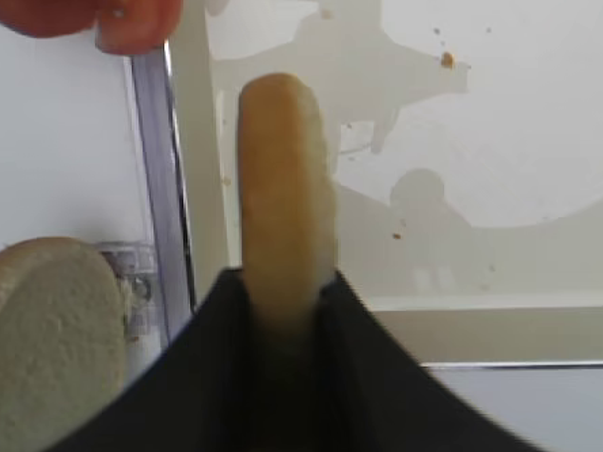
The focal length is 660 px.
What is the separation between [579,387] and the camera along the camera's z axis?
27.2 cm

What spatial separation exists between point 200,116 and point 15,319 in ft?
0.300

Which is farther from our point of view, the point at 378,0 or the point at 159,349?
the point at 159,349

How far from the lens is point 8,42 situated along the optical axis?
0.234m

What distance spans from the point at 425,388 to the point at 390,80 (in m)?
0.167

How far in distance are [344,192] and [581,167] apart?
0.083 m

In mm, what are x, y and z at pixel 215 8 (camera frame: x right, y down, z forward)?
(-30, -75, 224)

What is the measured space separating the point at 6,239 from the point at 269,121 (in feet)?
0.619

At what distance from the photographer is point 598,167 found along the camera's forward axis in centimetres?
23.8

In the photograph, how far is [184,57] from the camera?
0.220m

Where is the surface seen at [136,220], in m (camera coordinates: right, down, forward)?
(-0.064, -0.002, 0.258)

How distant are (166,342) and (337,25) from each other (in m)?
0.143

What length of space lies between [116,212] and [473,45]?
0.146 m

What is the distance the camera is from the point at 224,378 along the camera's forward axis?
0.270ft

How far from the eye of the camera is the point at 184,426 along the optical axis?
0.232 ft

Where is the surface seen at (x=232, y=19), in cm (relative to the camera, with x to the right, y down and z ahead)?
(-2.4, -7.2, 22.5)

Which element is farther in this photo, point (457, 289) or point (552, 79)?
point (457, 289)

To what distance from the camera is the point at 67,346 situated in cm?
22.9

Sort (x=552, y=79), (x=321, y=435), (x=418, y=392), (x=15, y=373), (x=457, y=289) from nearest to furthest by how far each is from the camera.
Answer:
1. (x=418, y=392)
2. (x=321, y=435)
3. (x=15, y=373)
4. (x=552, y=79)
5. (x=457, y=289)

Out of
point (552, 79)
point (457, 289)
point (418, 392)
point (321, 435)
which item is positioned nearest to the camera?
point (418, 392)

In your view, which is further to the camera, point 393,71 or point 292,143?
point 393,71

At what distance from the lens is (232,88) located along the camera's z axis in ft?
0.771

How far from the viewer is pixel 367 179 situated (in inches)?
9.64
